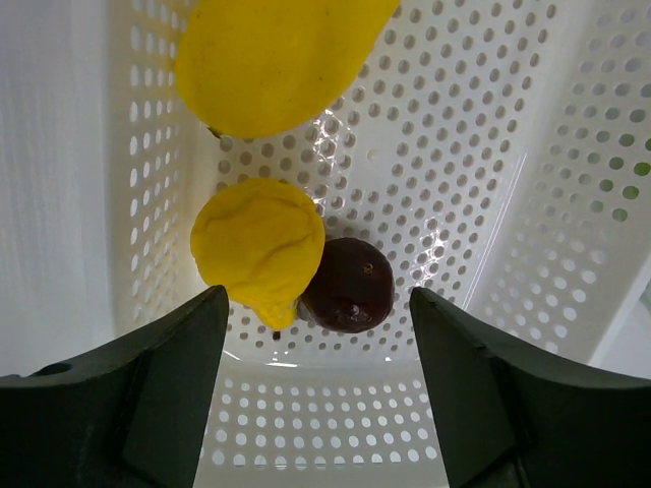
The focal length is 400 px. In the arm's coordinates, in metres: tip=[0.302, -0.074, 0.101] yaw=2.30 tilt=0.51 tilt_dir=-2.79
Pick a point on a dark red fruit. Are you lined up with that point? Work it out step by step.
Dark red fruit: pixel (347, 297)
Where the gripper would land: (308, 262)
Error right in the image ≈ 0.022 m
Error up in the image ≈ -0.025 m
Image right, in the arm's axes = (cos(yaw), sin(yaw)) = (cos(2.30), sin(2.30)) = (-0.666, 0.746)
Image up, in the arm's axes = (-sin(yaw), cos(yaw)) = (-0.746, -0.666)
Move = error right × image right + error up × image up = 0.022 × (-0.666, 0.746) + (-0.025) × (-0.746, -0.666) = (0.004, 0.033) m
Target = tip + move = (0.302, -0.074) + (0.004, 0.033) = (0.306, -0.041) m
Length of the move = √(0.004² + 0.033²) = 0.033 m
Lined up (within 0.02 m)? 0.033 ≥ 0.02, so no
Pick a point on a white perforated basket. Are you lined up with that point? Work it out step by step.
White perforated basket: pixel (482, 153)
Where the gripper would land: (308, 262)
Error right in the image ≈ 0.113 m
Error up in the image ≈ 0.038 m
Image right, in the arm's axes = (cos(yaw), sin(yaw)) = (cos(2.30), sin(2.30)) = (-0.666, 0.746)
Image up, in the arm's axes = (-sin(yaw), cos(yaw)) = (-0.746, -0.666)
Move = error right × image right + error up × image up = 0.113 × (-0.666, 0.746) + 0.038 × (-0.746, -0.666) = (-0.104, 0.059) m
Target = tip + move = (0.302, -0.074) + (-0.104, 0.059) = (0.198, -0.015) m
Length of the move = √((-0.104)² + 0.059²) = 0.120 m
Lined up (within 0.02 m)? 0.120 ≥ 0.02, so no
